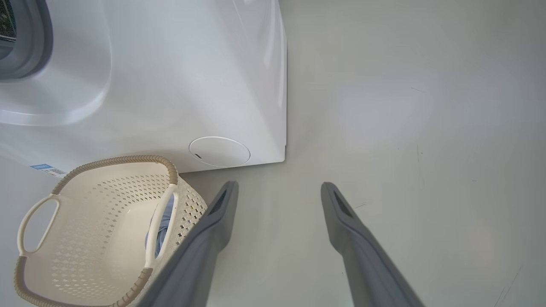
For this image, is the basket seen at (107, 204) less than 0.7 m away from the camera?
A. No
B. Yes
B

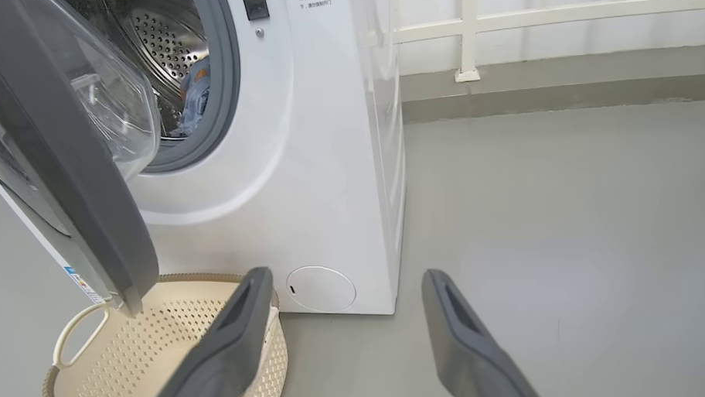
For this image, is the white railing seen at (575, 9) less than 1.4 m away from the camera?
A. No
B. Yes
B

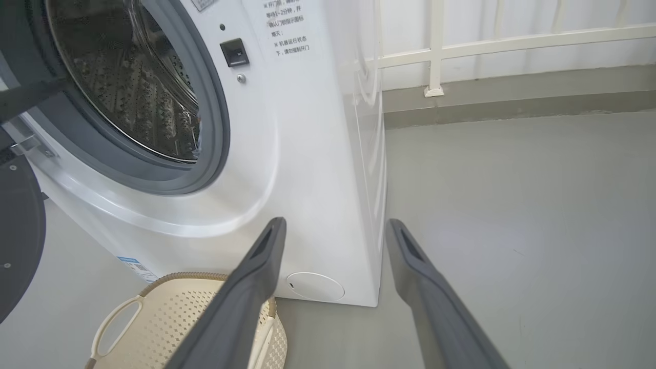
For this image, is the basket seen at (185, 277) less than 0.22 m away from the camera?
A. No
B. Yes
A

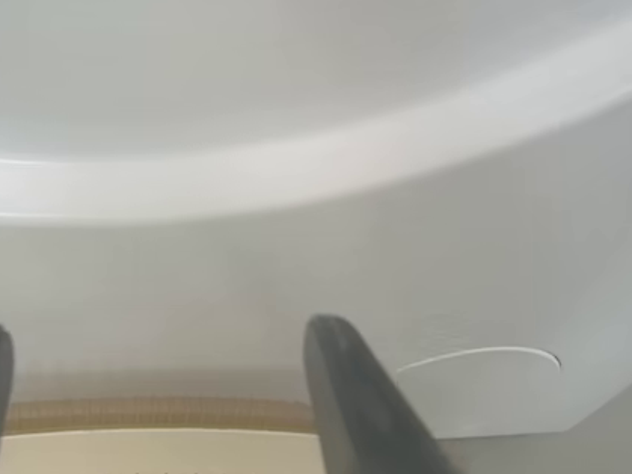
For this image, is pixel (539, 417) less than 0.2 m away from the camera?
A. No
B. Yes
A

